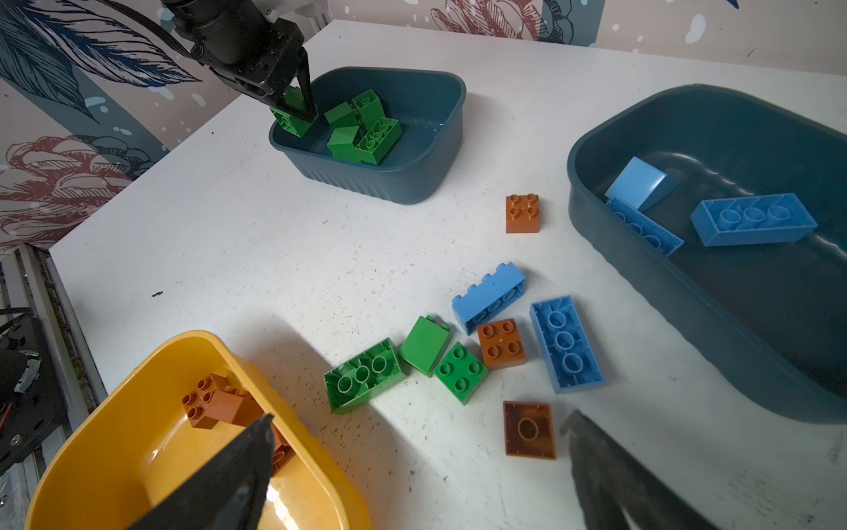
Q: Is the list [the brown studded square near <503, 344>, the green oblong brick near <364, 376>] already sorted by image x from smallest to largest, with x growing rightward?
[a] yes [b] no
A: b
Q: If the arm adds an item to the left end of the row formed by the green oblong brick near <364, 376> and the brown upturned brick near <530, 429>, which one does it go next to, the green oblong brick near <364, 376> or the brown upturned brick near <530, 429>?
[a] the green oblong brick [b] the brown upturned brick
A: a
